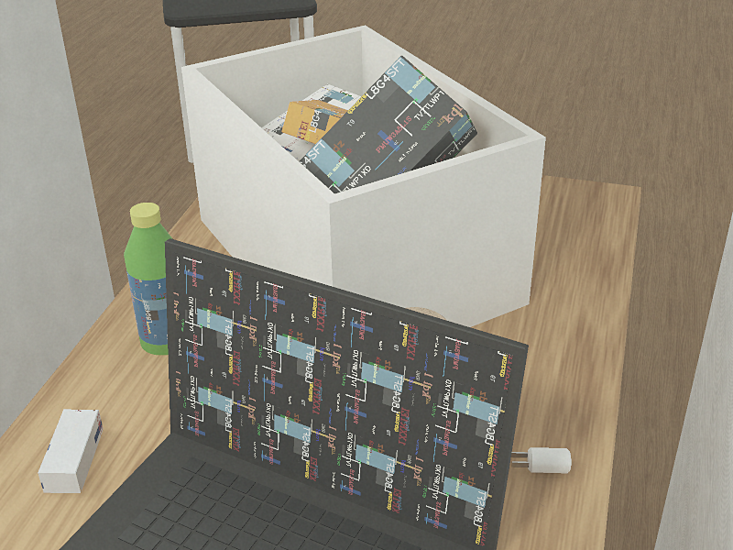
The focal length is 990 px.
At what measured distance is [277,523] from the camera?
885 millimetres

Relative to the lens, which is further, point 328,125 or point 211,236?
point 211,236

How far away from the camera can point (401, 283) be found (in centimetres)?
104.2

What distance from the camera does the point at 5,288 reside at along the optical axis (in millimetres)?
1479

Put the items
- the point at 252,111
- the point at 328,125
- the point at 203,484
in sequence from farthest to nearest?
the point at 252,111, the point at 328,125, the point at 203,484

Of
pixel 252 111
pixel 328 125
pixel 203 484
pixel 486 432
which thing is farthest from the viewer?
pixel 252 111

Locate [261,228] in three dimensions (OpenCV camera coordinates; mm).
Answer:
(-120, -53, 1129)

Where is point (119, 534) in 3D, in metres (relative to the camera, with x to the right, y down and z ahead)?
(-0.220, 0.231, 0.879)

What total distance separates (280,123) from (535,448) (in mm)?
523

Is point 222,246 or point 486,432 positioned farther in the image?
point 222,246

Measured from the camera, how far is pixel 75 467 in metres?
0.92

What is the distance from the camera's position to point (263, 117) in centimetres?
128.9

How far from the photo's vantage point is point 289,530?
2.889 feet

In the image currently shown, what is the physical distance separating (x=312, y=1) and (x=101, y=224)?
883mm

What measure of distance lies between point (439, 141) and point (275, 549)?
1.421 feet

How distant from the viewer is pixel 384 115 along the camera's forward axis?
1035mm

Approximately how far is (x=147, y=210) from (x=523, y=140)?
40.0cm

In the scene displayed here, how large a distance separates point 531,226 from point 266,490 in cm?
42.0

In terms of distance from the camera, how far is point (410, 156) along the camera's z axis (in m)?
1.02

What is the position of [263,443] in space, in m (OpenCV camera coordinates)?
(-0.097, 0.158, 0.930)

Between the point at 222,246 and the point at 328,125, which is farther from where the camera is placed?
the point at 222,246

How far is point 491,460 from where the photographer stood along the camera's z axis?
32.05 inches

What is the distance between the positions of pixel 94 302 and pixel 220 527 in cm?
94.8
